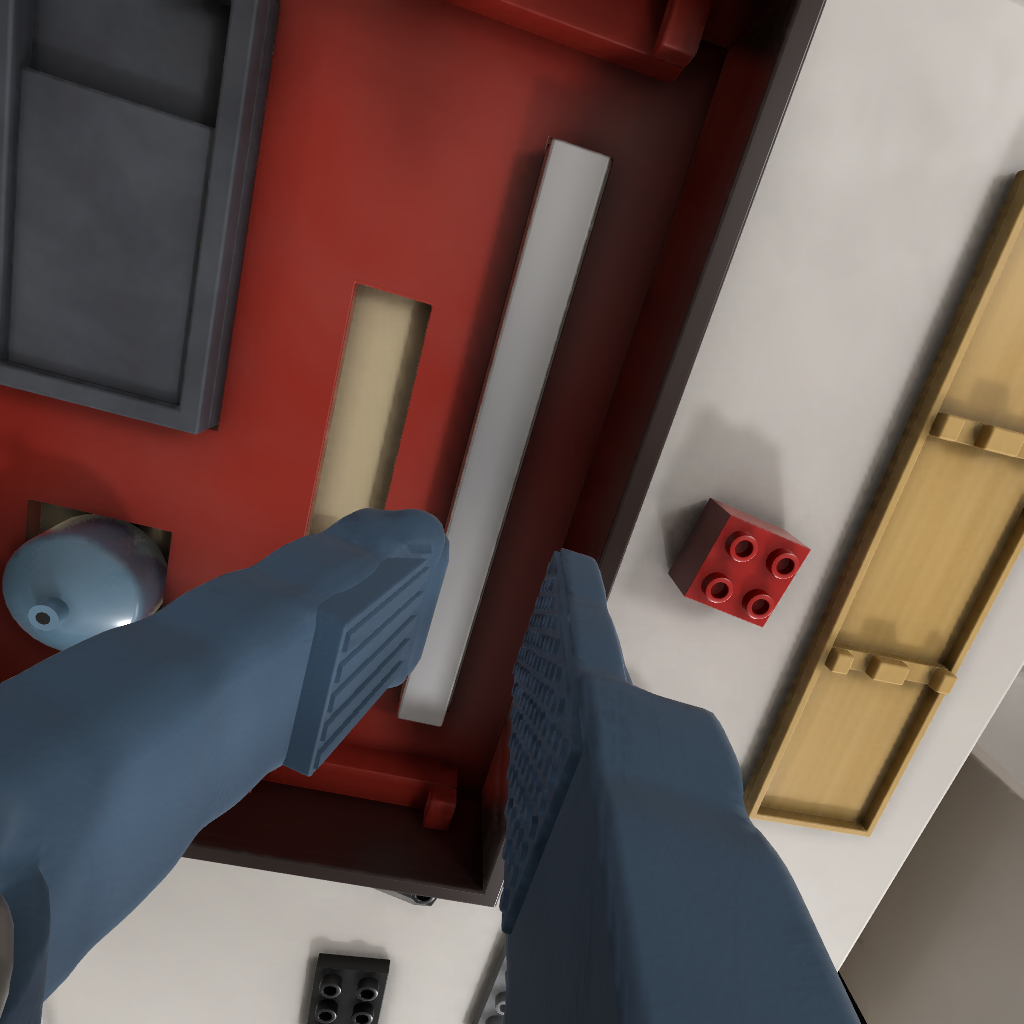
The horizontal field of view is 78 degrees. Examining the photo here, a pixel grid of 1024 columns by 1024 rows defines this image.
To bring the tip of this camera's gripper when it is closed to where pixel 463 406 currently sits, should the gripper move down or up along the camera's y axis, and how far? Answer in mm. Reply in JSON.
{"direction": "up", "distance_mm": 54}

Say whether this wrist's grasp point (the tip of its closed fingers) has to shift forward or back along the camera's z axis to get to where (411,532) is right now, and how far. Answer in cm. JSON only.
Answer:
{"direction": "back", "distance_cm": 2.5}

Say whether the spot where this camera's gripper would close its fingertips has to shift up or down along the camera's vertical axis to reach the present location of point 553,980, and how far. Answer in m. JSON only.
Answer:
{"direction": "down", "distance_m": 0.024}

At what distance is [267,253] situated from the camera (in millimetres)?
175

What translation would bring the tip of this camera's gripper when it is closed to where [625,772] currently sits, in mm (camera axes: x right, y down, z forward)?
(8, 7, -73)

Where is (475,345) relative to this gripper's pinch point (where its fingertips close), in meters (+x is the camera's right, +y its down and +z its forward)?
(-0.015, -0.071, 0.043)

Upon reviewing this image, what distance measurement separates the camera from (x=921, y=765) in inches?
10.53

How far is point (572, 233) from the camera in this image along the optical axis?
0.168 m

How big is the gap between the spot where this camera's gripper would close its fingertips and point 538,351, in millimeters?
75

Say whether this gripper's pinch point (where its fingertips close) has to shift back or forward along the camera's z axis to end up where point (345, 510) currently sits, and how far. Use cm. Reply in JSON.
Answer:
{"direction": "forward", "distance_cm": 6.4}

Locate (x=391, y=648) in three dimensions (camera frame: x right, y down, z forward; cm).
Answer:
(-2.1, 2.4, 11.3)

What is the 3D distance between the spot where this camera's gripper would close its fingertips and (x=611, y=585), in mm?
33

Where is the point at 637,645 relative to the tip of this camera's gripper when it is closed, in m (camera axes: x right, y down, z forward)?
(0.043, 0.029, 0.098)

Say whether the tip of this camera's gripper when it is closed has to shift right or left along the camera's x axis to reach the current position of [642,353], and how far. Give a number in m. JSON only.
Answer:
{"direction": "right", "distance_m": 0.032}

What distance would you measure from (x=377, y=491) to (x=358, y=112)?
10.5cm

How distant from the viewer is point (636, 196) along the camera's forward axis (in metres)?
0.175

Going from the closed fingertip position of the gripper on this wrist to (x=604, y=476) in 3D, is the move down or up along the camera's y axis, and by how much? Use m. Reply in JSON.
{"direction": "up", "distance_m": 0.032}

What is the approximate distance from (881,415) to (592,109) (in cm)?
13.8

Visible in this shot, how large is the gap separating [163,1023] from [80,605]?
0.773 feet

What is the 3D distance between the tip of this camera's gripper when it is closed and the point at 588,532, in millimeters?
46
